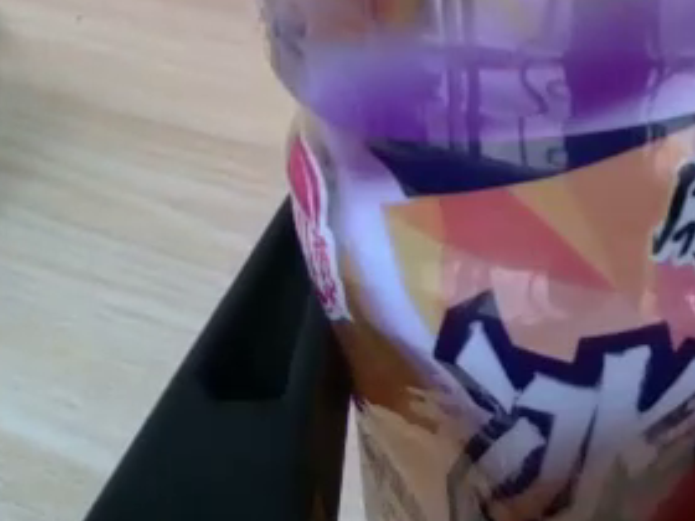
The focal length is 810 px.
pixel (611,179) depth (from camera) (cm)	6.0
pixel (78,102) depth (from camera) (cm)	38.2
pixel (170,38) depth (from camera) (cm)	42.0
